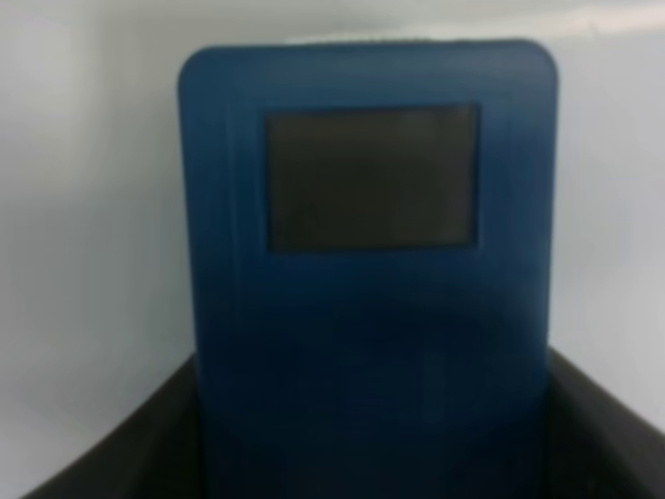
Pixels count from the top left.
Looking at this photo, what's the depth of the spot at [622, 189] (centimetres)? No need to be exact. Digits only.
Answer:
14
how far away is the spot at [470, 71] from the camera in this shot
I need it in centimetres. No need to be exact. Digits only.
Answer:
8
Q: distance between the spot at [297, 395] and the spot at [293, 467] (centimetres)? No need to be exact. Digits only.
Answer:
1
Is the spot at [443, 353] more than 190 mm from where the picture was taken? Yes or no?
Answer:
No.
